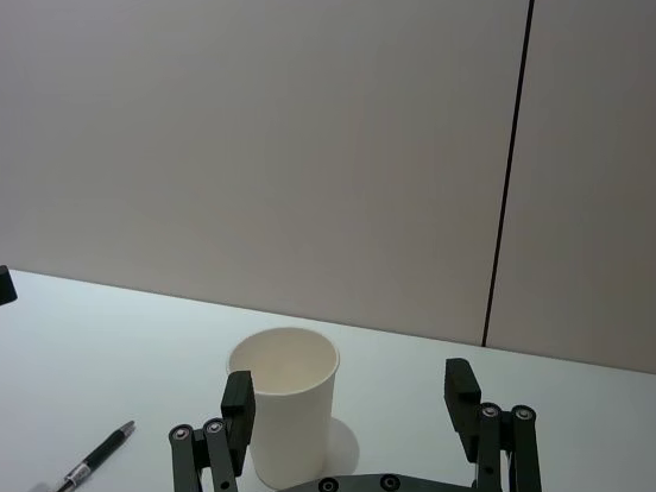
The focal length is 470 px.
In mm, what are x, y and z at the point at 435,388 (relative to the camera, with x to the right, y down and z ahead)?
(129, 170, 554)

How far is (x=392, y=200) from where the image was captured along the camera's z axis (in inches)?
22.54

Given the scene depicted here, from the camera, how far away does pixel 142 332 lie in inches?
25.25

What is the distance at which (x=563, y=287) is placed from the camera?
551mm

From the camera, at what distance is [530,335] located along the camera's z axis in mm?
584

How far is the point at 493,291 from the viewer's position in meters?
0.579

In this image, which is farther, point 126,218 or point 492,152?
point 126,218

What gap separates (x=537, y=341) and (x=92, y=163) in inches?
25.62

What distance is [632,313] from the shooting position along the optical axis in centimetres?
53.9

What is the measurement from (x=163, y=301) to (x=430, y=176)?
0.431 metres

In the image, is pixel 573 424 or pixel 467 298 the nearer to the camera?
pixel 573 424

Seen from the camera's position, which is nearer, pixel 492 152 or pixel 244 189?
pixel 492 152

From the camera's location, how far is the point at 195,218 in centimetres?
65.8

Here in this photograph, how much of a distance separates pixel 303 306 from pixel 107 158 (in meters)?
0.342

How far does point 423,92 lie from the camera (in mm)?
517

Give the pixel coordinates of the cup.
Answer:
[283, 421]

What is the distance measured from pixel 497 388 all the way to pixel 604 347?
0.481ft

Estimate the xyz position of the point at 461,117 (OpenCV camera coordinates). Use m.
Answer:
(0.150, -0.145, 0.516)
